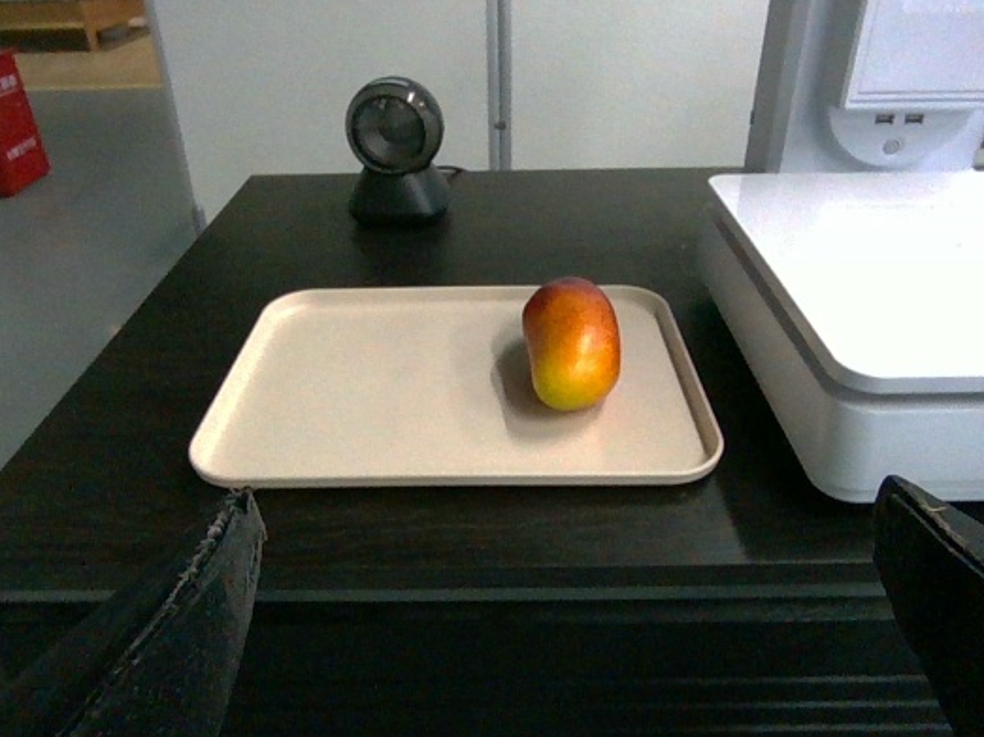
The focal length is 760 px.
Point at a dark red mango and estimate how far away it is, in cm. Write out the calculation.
Location: (574, 343)
Endpoints: (526, 352), (621, 336)
Size in the image = √((621 − 526)² + (352 − 336)²) = 96 px
Physical size ≈ 5.8 cm
Distance = focal length × physical size / size in the image = 760 × 5.8 / 96 = 45.9 cm
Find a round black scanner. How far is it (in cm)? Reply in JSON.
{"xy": [394, 147], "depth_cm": 71.2}
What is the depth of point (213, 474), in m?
0.416
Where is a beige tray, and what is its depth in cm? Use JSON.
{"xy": [383, 400], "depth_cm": 48.2}
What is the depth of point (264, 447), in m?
0.443
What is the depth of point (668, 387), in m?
0.485
